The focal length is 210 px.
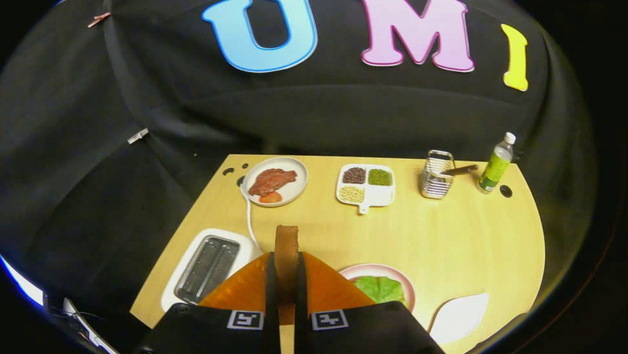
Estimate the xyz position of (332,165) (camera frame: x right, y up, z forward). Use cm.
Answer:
(6.1, 4.5, 69.1)

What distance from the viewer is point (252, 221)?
54.8cm

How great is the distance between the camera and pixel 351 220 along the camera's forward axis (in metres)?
0.52

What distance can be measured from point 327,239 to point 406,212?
8.53 inches

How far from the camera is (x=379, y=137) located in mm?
666

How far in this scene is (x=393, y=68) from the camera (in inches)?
18.61

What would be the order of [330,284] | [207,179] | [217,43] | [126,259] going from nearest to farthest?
[330,284] < [217,43] < [126,259] < [207,179]

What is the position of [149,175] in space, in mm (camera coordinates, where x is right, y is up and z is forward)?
(-707, 3, 722)

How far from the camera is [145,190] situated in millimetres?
701

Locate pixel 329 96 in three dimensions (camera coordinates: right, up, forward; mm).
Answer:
(49, 269, 579)

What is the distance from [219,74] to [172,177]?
60.6 cm

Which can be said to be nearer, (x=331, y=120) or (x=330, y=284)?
(x=330, y=284)

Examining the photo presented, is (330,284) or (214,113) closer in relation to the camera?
(330,284)

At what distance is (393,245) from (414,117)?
1.405 feet

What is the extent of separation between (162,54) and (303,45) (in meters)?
0.51

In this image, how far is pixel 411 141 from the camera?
2.141ft

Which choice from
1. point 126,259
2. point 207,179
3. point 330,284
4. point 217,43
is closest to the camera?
point 330,284

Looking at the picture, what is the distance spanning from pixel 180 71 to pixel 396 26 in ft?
2.27

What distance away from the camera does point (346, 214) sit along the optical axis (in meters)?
0.53

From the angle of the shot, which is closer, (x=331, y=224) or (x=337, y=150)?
(x=331, y=224)

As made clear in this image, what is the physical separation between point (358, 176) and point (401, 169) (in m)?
0.15

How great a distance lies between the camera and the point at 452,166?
48.9 centimetres

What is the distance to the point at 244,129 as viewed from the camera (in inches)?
28.60
